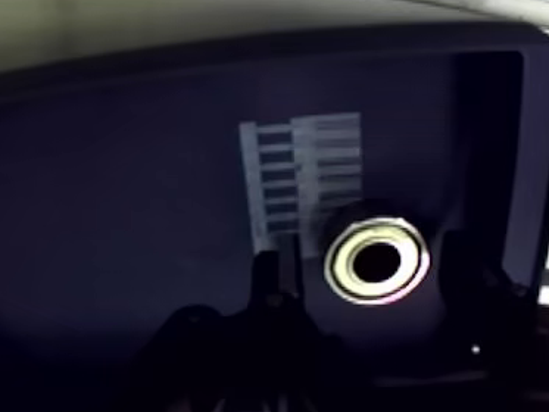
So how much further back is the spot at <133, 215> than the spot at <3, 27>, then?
0.03 meters
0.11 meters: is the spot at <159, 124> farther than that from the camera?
yes
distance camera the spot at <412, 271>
0.18 meters
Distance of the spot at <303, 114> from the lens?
0.16 meters
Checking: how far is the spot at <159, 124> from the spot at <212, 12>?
0.04 meters
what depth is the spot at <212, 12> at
0.15 meters
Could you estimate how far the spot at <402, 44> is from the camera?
0.14 meters
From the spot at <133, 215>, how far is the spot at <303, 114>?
0.06 meters
